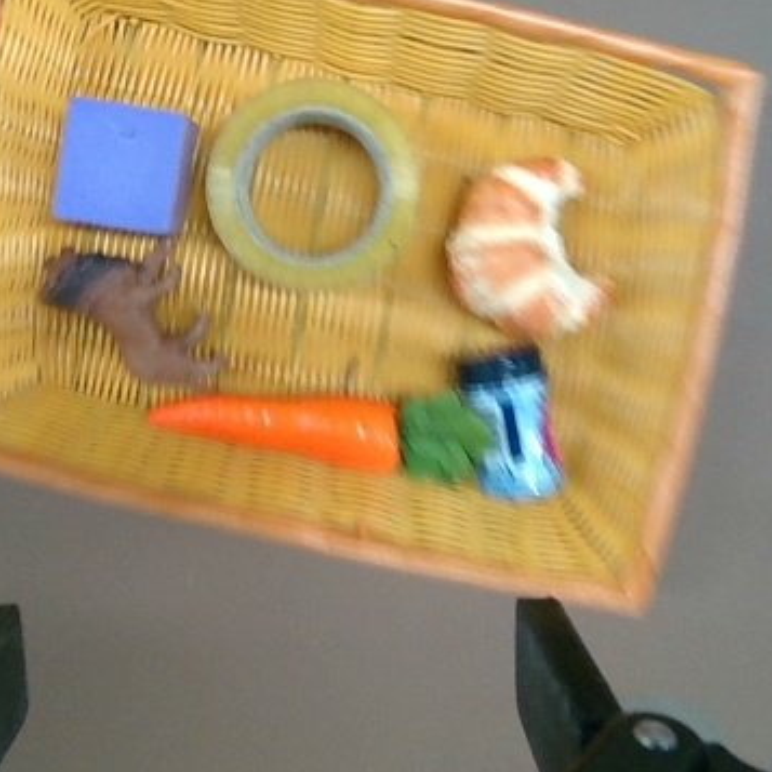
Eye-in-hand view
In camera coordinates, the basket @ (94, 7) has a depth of 46.3 cm.
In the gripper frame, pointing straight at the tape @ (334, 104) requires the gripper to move up.
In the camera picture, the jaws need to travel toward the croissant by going up.
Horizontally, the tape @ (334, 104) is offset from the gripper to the right.
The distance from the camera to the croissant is 44.4 cm.
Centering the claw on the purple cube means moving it 8.7 cm left and 10.7 cm up.
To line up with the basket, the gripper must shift left.
